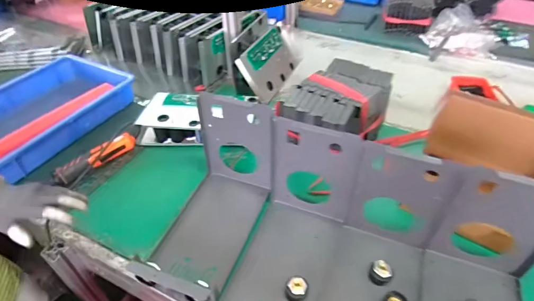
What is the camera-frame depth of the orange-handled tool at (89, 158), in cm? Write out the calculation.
Opposite edges: (53, 183), (135, 137)
Actual size parallel to the image plane ~ 21.6 cm
Size in pixels = sqrt((135 - 53)**2 + (183 - 137)**2) = 94 px
Focal length ~ 340 px
Depth = focal length * actual size / size in pixels = 340 * 21.6 / 94 = 78.1 cm
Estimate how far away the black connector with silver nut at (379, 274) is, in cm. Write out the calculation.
Opposite edges: (380, 259), (380, 285)
Actual size parallel to the image plane ~ 4.5 cm
Size in pixels = 285 - 259 = 26 px
Depth = focal length * actual size / size in pixels = 340 * 4.5 / 26 = 58.8 cm
